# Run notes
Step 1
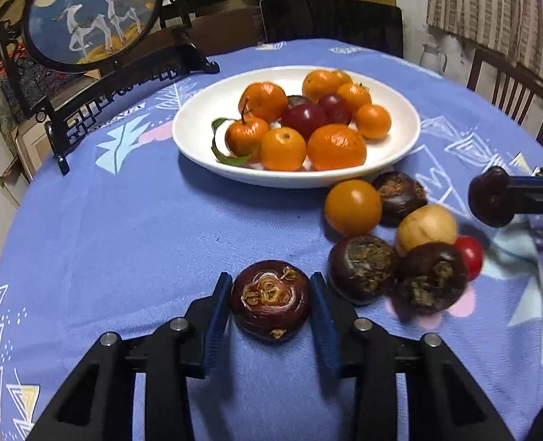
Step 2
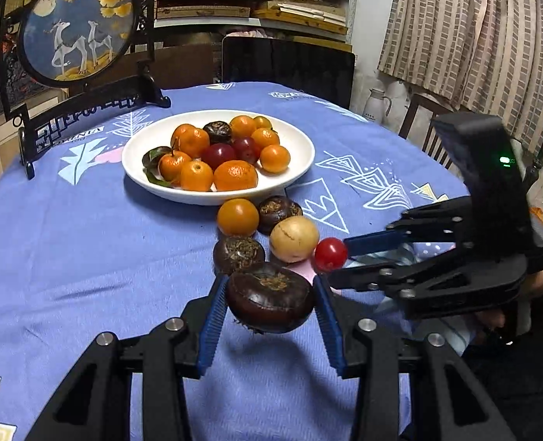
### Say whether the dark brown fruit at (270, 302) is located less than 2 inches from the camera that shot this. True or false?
False.

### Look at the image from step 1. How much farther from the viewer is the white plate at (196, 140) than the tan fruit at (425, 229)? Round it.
4 inches.

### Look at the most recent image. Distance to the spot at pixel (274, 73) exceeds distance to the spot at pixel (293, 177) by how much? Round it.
39 inches.

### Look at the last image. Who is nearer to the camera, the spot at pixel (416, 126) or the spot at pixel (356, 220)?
The spot at pixel (356, 220).

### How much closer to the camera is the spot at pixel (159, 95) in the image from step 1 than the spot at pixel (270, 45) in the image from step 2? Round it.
27 inches.

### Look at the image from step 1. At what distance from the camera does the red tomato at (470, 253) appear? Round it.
4 inches.

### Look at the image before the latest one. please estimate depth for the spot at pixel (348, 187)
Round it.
5 inches.

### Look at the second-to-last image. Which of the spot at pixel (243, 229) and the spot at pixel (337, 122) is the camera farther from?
The spot at pixel (337, 122).

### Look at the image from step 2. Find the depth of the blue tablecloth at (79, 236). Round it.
8 inches.

